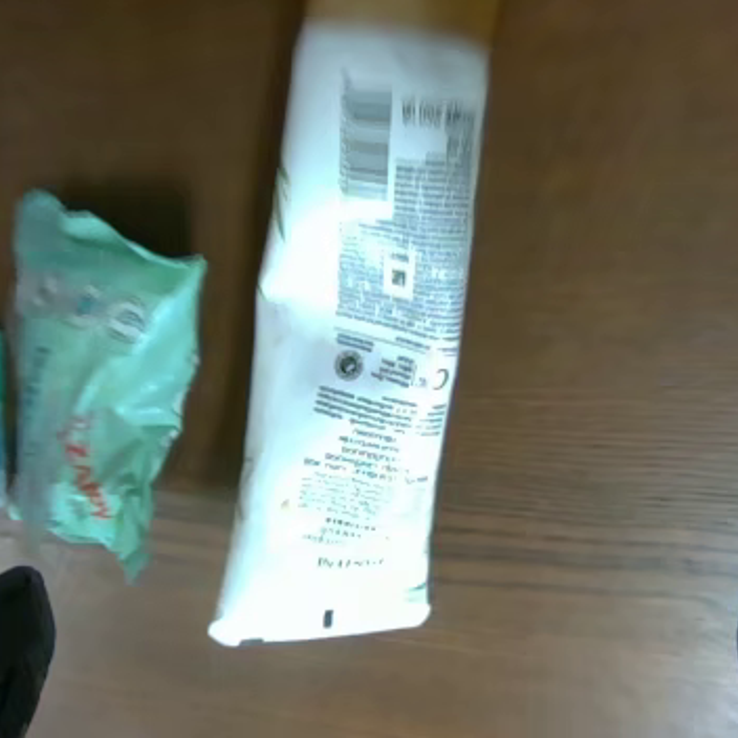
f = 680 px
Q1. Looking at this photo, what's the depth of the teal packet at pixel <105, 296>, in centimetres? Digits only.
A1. 21

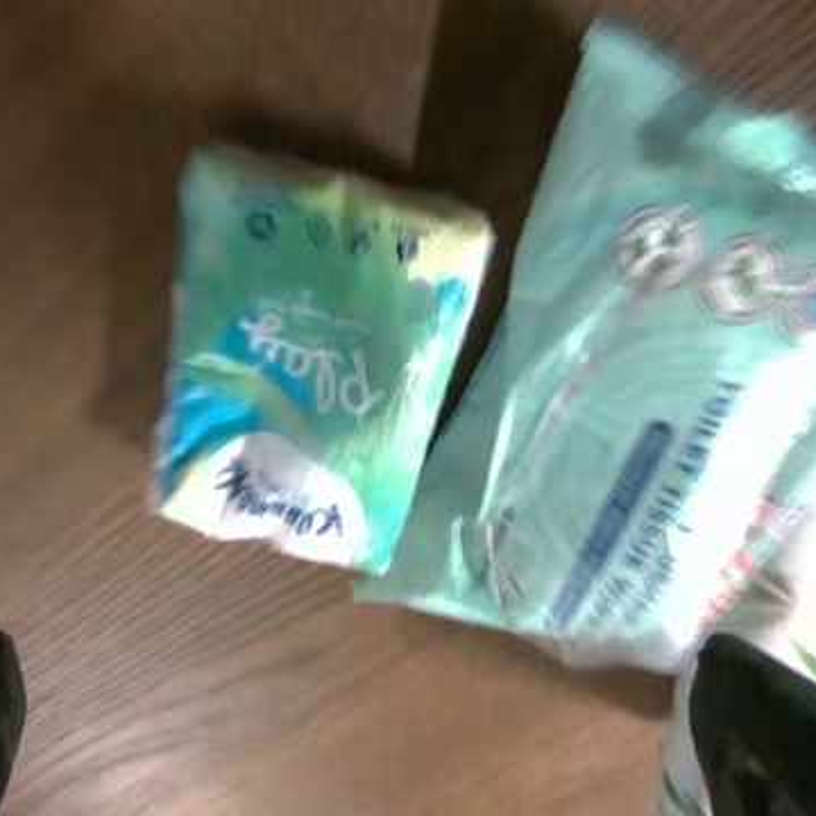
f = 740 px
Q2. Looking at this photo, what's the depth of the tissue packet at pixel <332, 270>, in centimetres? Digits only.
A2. 12

